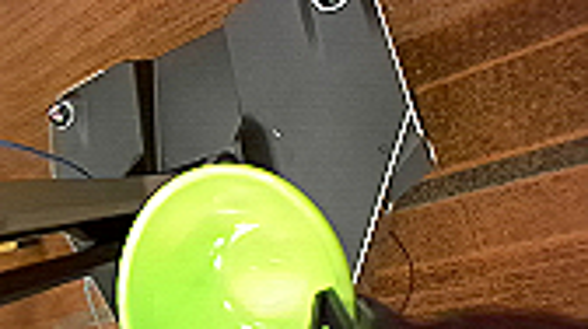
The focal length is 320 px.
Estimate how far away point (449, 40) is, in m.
0.642
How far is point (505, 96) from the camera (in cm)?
61.3
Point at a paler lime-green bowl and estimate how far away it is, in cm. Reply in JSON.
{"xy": [232, 257], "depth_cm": 17.1}
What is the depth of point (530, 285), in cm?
59.9
